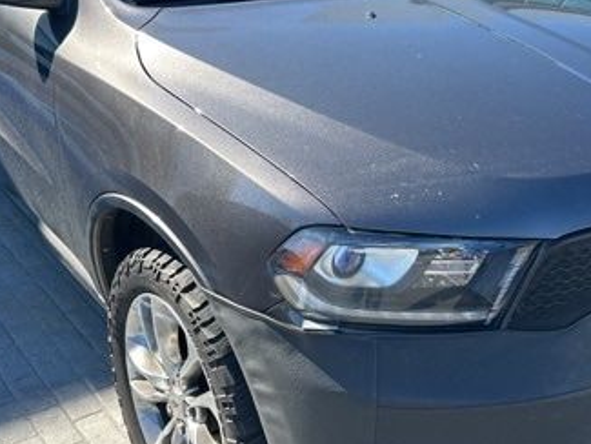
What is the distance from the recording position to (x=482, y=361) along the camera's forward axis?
178cm

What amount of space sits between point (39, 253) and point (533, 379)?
299 centimetres

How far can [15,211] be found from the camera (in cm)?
467

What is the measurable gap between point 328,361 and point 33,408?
1745 mm

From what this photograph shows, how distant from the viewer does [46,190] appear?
122 inches

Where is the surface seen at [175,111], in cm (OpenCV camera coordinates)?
(-29, -27, 219)

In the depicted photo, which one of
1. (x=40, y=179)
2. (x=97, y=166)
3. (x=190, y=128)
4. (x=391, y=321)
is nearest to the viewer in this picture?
(x=391, y=321)

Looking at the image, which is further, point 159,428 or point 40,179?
point 40,179

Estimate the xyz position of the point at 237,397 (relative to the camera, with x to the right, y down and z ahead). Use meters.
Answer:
(-0.13, 0.39, 2.07)

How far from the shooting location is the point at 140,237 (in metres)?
2.61

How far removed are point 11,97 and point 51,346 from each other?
0.98 metres

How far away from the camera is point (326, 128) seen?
77.9 inches

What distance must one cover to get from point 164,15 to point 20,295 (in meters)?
1.79

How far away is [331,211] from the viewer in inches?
71.1

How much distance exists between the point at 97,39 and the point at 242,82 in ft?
2.10

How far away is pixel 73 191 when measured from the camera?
2.78m

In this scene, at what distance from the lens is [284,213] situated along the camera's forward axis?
185cm

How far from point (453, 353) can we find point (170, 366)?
0.93 metres

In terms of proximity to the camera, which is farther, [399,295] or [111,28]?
[111,28]

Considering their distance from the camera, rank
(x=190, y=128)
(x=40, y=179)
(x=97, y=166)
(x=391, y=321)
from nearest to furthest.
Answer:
(x=391, y=321) < (x=190, y=128) < (x=97, y=166) < (x=40, y=179)

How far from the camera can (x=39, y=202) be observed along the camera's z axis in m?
3.25

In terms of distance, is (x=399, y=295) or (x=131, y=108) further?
(x=131, y=108)

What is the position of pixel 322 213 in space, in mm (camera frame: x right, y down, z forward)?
(55, -17, 1811)
